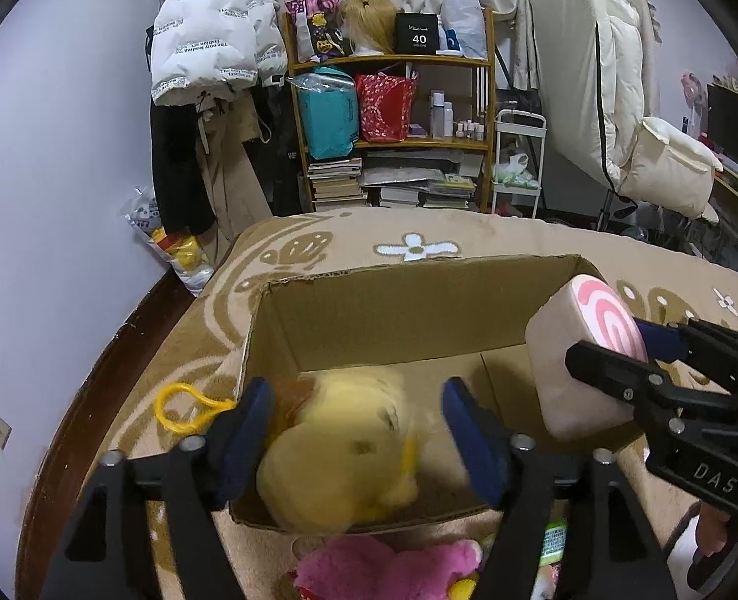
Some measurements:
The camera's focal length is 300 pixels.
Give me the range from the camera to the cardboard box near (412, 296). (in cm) 20.7 cm.
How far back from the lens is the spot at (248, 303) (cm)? 35.9 cm.
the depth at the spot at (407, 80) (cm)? 80.9 cm.
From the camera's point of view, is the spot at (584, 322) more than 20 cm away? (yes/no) No.
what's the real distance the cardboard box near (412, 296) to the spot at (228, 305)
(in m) 0.263 m.
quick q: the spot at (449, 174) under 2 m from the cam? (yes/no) Yes.
